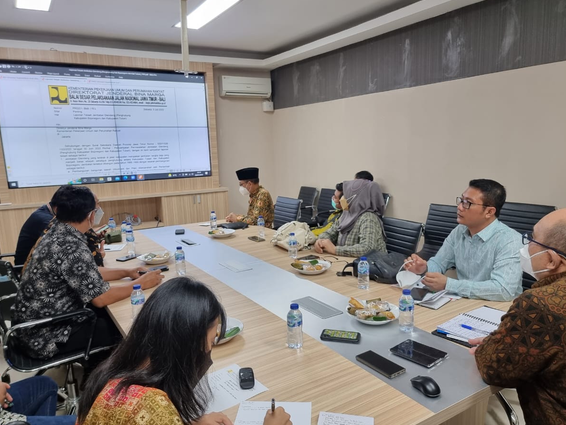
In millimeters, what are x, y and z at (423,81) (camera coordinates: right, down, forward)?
(1437, -1333, 4056)

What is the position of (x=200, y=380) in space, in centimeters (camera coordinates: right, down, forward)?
(-22, 45, 106)

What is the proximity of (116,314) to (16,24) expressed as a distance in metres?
3.96

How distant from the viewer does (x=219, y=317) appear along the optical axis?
105 centimetres

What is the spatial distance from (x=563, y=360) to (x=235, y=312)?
1280 mm

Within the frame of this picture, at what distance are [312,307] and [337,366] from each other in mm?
525

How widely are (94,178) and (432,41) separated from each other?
4160 mm

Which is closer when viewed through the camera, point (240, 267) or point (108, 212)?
point (240, 267)

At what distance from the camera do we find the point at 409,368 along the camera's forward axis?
53.6 inches

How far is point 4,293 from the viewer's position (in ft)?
9.11

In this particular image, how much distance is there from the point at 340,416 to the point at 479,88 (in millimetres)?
3368

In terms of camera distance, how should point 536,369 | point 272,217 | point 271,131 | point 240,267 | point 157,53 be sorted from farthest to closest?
point 271,131 → point 157,53 → point 272,217 → point 240,267 → point 536,369

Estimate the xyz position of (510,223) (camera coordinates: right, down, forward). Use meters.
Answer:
(1.79, 0.08, 3.11)

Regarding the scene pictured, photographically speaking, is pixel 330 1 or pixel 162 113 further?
pixel 162 113

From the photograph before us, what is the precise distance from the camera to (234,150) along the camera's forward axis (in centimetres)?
617

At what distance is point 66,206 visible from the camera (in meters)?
2.11

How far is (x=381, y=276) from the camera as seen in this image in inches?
85.9

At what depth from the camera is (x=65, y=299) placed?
2027mm

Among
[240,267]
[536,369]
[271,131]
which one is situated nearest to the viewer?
[536,369]

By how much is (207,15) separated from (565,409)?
14.1 feet

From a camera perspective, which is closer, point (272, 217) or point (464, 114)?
point (464, 114)

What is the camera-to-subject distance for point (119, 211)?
17.5 feet

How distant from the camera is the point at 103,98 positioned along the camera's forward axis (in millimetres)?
4952
